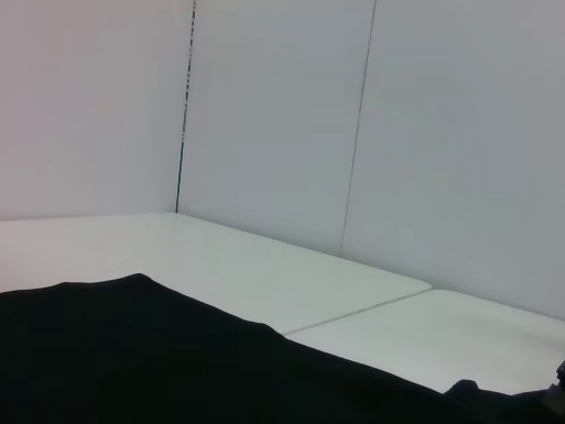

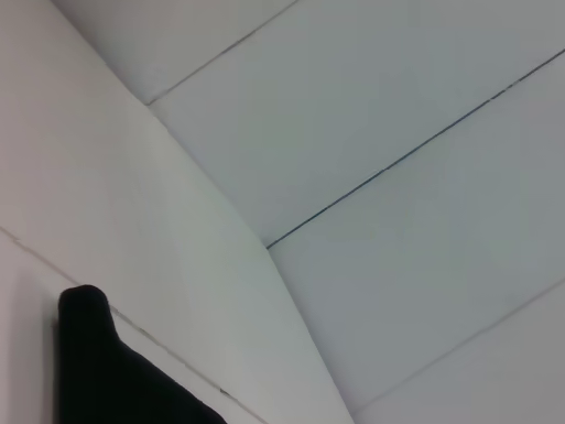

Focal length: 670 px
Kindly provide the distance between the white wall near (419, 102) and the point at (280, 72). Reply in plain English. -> The distance is about 27 cm.
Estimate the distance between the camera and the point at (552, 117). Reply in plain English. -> Roughly 115 cm.
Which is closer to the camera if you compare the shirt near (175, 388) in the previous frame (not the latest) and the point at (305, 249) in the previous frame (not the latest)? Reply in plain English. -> The shirt near (175, 388) in the previous frame (not the latest), by the look of it.
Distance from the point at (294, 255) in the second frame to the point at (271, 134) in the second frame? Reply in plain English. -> About 24 cm apart.
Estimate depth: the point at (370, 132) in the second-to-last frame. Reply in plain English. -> 107 cm, roughly.
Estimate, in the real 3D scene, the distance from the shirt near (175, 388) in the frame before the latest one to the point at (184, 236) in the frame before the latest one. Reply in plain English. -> approx 58 cm
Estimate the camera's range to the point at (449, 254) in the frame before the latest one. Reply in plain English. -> It's roughly 99 cm from the lens.
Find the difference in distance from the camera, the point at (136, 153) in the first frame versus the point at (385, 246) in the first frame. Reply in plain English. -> Roughly 16 cm farther from the camera.
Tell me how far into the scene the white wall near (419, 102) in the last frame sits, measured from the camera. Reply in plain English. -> 117 cm or so.
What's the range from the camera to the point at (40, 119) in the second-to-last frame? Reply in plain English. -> Roughly 107 cm.
